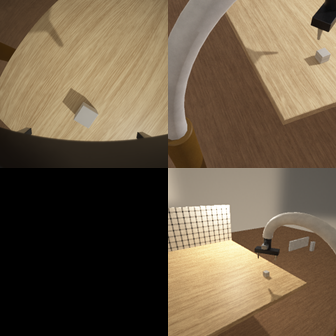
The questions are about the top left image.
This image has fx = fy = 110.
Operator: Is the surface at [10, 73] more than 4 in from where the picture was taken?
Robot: Yes
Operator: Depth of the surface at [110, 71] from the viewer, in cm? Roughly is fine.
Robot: About 23 cm
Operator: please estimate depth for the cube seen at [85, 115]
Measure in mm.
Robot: About 195 mm
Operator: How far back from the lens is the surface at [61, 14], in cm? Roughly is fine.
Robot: About 22 cm
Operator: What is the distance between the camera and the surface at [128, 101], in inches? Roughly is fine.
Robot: About 9 in
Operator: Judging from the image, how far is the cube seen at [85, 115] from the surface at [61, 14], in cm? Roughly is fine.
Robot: About 22 cm
